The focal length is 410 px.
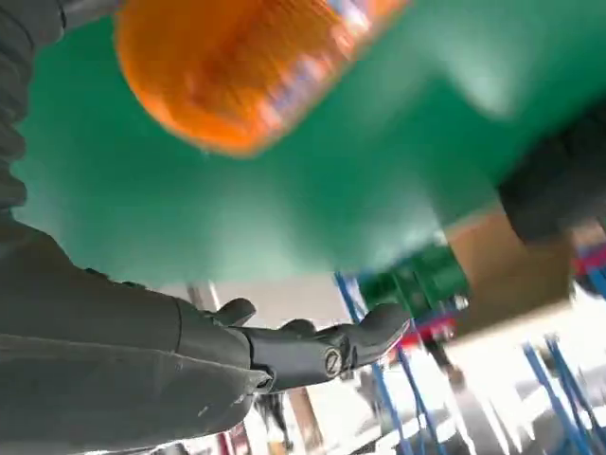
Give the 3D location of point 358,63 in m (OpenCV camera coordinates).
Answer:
(0.037, -0.110, 0.273)

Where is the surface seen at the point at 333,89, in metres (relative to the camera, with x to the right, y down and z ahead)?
(0.022, -0.097, 0.288)

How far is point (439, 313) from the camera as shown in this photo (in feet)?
8.75

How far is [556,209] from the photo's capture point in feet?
1.78

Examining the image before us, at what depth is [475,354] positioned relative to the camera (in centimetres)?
62.9

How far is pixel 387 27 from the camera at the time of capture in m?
0.25

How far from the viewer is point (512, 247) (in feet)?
2.41

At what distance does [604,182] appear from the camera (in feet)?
1.54

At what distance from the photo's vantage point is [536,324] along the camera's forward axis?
1.817 ft

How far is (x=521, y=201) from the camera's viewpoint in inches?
22.91

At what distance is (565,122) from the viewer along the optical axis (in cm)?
49.3
